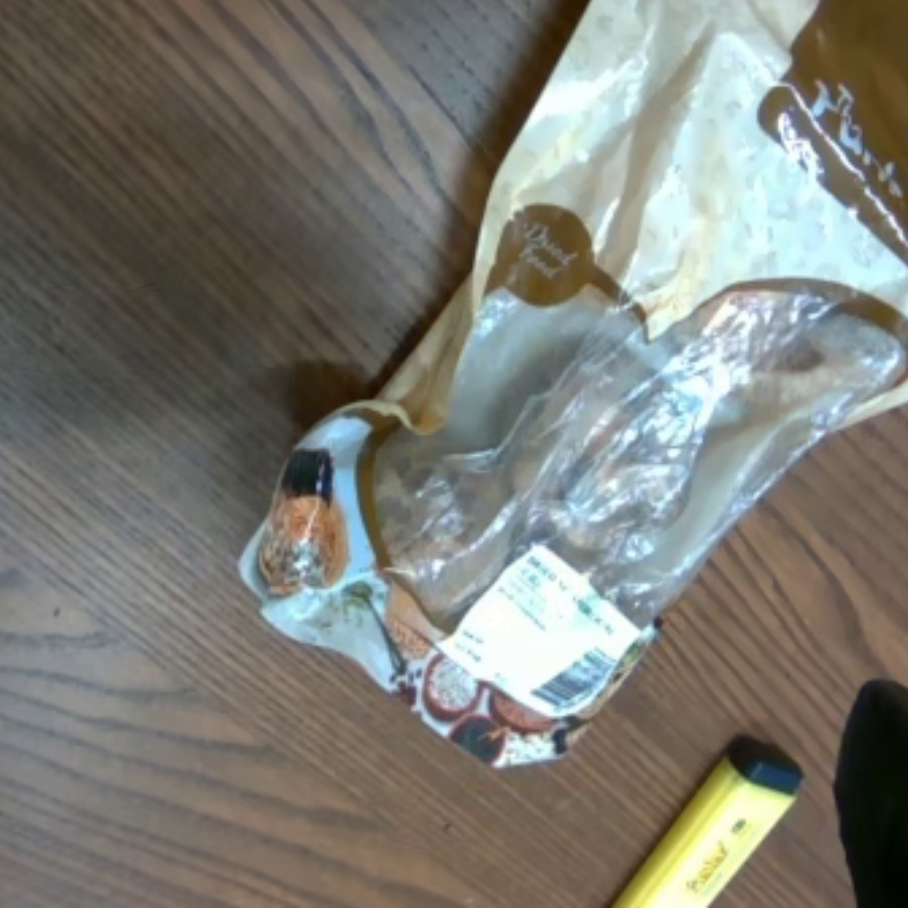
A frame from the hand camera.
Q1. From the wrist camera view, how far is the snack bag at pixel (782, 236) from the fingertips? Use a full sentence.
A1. Measured at the fingertips, my distance to the snack bag at pixel (782, 236) is 15.8 centimeters.

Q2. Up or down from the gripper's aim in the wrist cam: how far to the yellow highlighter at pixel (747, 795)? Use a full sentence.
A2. To line the gripper up with the yellow highlighter at pixel (747, 795) in its own frame, it must move 15.8 centimeters down.

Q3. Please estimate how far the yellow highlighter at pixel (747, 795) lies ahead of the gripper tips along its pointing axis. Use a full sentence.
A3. The along-axis distance from the fingertips to the yellow highlighter at pixel (747, 795) works out to 12.8 centimeters.

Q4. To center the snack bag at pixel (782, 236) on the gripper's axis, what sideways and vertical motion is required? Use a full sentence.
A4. In the gripper's own frame, pointing the fingers straight at the snack bag at pixel (782, 236) calls for a shift of 9.9 centimeters right and 2.4 centimeters up.

